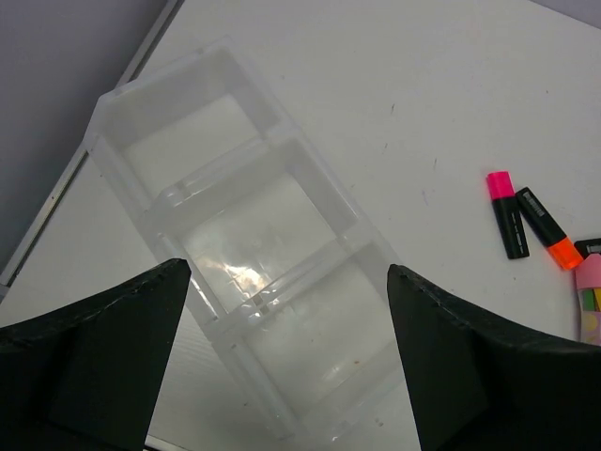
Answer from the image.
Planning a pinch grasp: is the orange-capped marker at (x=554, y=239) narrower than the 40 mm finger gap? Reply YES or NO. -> YES
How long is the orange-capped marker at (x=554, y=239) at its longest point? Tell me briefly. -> close to 105 mm
